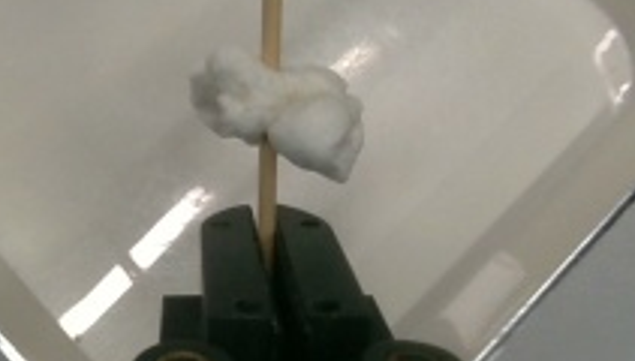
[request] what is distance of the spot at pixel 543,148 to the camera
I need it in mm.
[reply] approx. 148mm
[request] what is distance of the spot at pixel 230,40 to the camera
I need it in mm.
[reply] approx. 141mm
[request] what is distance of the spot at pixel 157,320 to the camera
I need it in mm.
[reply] approx. 118mm
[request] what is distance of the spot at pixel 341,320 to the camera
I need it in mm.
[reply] approx. 74mm
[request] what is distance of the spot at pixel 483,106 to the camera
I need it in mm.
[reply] approx. 149mm
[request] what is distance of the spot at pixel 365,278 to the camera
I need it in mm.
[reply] approx. 130mm
